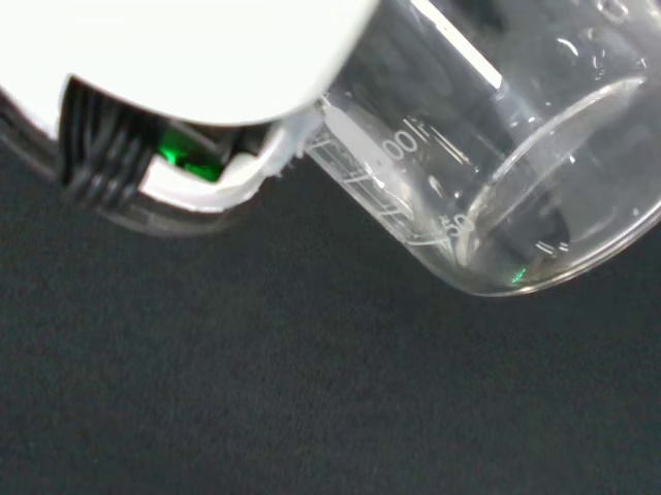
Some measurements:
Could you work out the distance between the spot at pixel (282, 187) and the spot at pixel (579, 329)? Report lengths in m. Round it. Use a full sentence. As the crow flies, the spot at pixel (282, 187) to the spot at pixel (579, 329) is 0.14 metres.
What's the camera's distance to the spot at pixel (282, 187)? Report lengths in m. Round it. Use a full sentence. Seen from the camera, the spot at pixel (282, 187) lies at a depth of 0.26 metres.
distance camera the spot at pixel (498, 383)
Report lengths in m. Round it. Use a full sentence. The camera depth at the spot at pixel (498, 383) is 0.27 metres.
